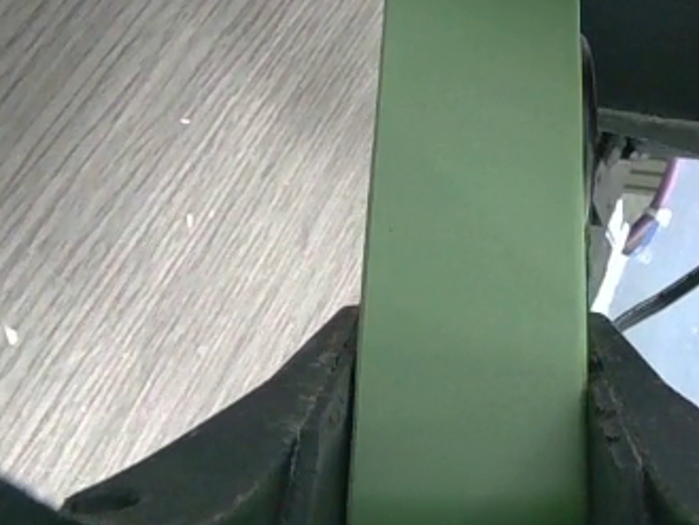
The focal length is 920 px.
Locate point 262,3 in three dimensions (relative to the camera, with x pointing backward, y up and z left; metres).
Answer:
(-0.232, 0.065, 0.021)

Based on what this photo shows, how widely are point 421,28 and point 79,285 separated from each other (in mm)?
109

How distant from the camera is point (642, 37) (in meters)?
0.17

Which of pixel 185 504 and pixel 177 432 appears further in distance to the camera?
pixel 177 432

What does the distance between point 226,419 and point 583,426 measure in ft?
0.14

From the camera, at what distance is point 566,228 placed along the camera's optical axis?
115mm

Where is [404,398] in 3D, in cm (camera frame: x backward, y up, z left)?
(-11.1, -1.6, -0.7)

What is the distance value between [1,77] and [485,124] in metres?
0.10

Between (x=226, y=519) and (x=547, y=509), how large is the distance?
1.85 inches

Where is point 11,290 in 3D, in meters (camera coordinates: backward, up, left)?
(-0.192, -0.005, 0.066)

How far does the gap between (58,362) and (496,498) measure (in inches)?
4.92

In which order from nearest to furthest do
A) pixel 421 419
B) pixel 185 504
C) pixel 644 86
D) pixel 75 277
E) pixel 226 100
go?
pixel 185 504
pixel 421 419
pixel 644 86
pixel 75 277
pixel 226 100

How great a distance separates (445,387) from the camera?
0.363 ft

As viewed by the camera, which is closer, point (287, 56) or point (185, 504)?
point (185, 504)

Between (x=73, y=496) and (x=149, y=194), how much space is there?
14.6 cm

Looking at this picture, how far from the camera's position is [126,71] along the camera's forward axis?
0.20 meters

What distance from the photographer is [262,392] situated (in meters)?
0.10

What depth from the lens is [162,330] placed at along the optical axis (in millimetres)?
225

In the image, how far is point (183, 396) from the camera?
234 mm

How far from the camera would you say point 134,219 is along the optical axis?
21.3 centimetres

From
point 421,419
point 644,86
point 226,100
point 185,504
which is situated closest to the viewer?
point 185,504

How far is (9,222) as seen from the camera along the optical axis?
0.19 meters
